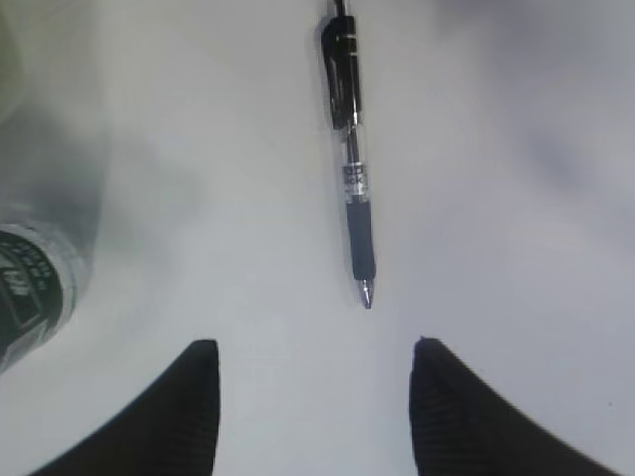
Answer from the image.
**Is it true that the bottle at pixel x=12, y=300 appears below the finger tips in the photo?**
No.

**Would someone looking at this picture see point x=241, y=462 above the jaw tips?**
No.

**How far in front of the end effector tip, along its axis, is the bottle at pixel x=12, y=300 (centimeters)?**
About 7.8 cm.

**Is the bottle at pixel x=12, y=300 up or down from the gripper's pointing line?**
Down.

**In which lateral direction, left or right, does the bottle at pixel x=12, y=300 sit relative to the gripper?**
Left.

